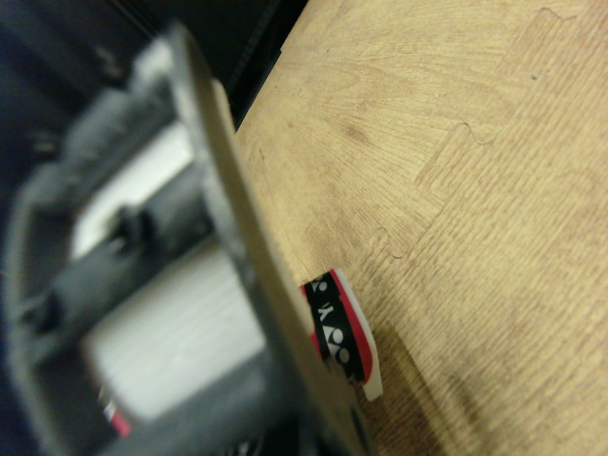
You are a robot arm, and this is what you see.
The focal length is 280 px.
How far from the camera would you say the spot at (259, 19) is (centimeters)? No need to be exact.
62 centimeters
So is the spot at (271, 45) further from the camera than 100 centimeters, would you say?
no
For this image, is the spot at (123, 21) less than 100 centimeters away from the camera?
yes
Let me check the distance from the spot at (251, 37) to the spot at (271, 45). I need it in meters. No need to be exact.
0.05 meters
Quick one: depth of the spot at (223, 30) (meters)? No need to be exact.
0.59 meters
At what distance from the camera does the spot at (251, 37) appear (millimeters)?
620 millimeters
